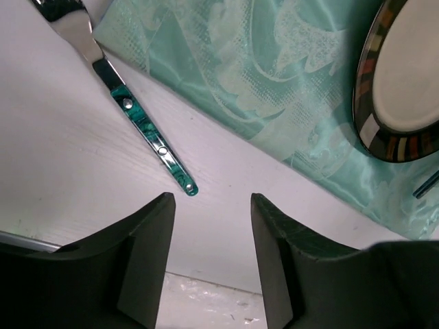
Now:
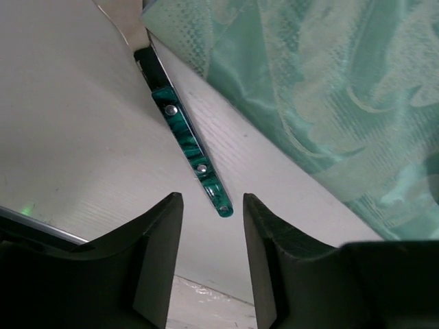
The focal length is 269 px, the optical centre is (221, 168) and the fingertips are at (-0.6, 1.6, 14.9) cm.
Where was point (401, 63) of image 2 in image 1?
[287, 42]
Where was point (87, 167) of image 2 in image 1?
[66, 172]
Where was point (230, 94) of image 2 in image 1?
[169, 82]
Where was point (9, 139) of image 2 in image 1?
out of view
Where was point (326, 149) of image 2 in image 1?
[254, 114]
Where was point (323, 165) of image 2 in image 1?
[256, 129]
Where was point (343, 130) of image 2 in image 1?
[263, 98]
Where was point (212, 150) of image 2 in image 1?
[168, 134]
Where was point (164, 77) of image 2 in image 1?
[117, 78]
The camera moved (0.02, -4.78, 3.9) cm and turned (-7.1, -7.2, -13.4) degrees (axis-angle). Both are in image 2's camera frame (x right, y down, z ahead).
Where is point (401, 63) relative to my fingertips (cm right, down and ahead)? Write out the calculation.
In image 1: (287, 42)
Lens distortion: small
Corrected for the turn = (287, 42) rotated by (7.1, 7.2, 13.4) degrees = (365, 17)
Disparity in y = 17 − 63 = -46 px
Pixels from centre = 17 − 168 = -151 px
Depth = (focal length × move down − pixels from centre × move ahead) ÷ disparity = (269 × (-4.78) − (-151) × 3.9) ÷ (-46) = (-1285.82 − (-588.9)) ÷ (-46) = -696.92 ÷ (-46) = 15.2 cm
Right of the camera = (x − centre x) × depth ÷ focal length = (401 − 221) × 15.2 ÷ 269 = 10.2 cm
Down from the camera = (y − centre y) × depth ÷ focal length = (63 − 168) × 15.2 ÷ 269 = -5.9 cm
Offset = (right, down, depth) − fingertips = (10.2, -5.9, 15.2) − (-0.6, 1.6, 14.9) = (10.8, -7.5, 0.3) cm
Between the fingers? no
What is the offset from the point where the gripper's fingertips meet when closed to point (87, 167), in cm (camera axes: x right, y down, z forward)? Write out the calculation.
In image 1: (66, 172)
Lens distortion: small
Corrected for the turn = (66, 172) rotated by (7.1, 7.2, 13.4) degrees = (113, 109)
Disparity in y = 109 − 167 = -58 px
Pixels from centre = 109 − 168 = -59 px
Depth = (focal length × move down − pixels from centre × move ahead) ÷ disparity = (269 × (-4.78) − (-59) × 3.9) ÷ (-58) = (-1285.82 − (-230.1)) ÷ (-58) = -1055.72 ÷ (-58) = 18.2 cm
Right of the camera = (x − centre x) × depth ÷ focal length = (87 − 221) × 18.2 ÷ 269 = -9.1 cm
Down from the camera = (y − centre y) × depth ÷ focal length = (167 − 168) × 18.2 ÷ 269 = -0.1 cm
Offset = (right, down, depth) − fingertips = (-9.1, -0.1, 18.2) − (-0.6, 1.6, 14.9) = (-8.5, -1.7, 3.3) cm
Between the fingers? no
